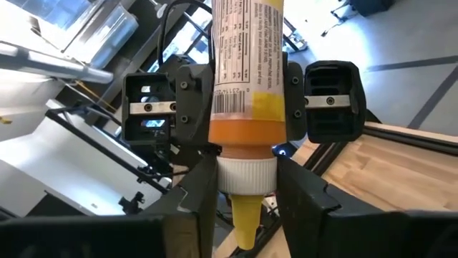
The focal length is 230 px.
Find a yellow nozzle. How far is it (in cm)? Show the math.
Location: (247, 203)
Edges: (233, 222), (259, 223)
Size in the image = sqrt((259 - 233)**2 + (223 - 222)**2) = 26 px
Actual size ~ 1.1 cm
Distance from the camera = focal length * actual size / size in the image = 230 * 1.1 / 26 = 9.7 cm
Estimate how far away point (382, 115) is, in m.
1.871
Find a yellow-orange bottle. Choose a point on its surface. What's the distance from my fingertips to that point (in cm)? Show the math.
Where the fingertips would meet: pixel (251, 167), depth ~ 10.9 cm
Yellow-orange bottle: pixel (247, 124), depth ~ 9.7 cm
Ahead = object depth - fingertip depth = 9.7 - 10.9 = -1.2 cm
Right of the fingertips ~ -0.3 cm
Down from the fingertips ~ -2.0 cm
Distance = sqrt(ahead**2 + right**2 + down**2) = sqrt((-1.2)**2 + (-0.3)**2 + (-2.0)**2) = 2.4 cm
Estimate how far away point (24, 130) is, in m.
3.421
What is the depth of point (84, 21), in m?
2.886
